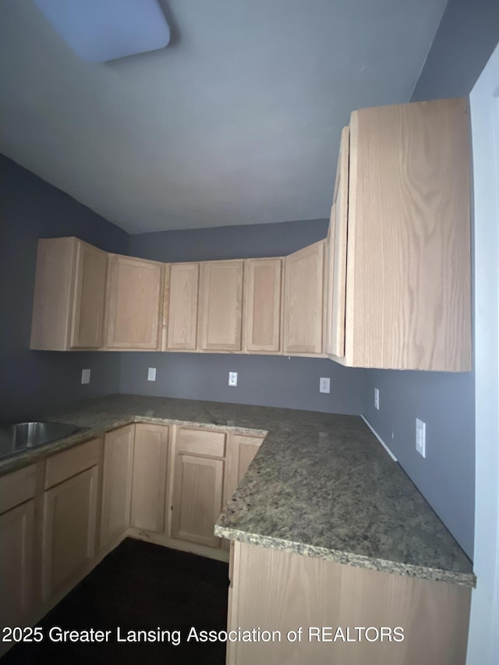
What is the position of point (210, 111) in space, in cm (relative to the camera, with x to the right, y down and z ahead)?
(-18, -104, 124)

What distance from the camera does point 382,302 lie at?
27.1 inches

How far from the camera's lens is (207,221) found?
2.42m

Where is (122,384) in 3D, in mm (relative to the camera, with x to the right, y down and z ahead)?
(-1283, 529, 2658)

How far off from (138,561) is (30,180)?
8.66 feet

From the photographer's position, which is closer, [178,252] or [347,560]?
[347,560]

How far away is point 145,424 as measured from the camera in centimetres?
196

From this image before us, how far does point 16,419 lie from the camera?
169 cm

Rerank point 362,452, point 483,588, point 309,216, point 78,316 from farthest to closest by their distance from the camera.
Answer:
point 309,216 → point 78,316 → point 362,452 → point 483,588

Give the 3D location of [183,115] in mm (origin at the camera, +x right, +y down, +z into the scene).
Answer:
(-317, -1043, 1264)

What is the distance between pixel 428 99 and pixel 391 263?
765 mm

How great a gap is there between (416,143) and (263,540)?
3.76 feet

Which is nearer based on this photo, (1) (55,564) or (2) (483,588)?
(2) (483,588)

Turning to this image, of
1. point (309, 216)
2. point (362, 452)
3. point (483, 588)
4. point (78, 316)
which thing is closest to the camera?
point (483, 588)

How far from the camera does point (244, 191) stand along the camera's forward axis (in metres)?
1.91

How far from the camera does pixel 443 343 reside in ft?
2.17

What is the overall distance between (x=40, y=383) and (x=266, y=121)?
2.17 m

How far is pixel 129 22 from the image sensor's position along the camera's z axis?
0.83 metres

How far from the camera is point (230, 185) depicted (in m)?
1.85

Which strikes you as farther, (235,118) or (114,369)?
(114,369)

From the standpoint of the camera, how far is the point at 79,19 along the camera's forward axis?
2.70ft

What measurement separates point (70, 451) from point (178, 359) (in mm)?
1198

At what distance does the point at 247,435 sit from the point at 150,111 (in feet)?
6.15
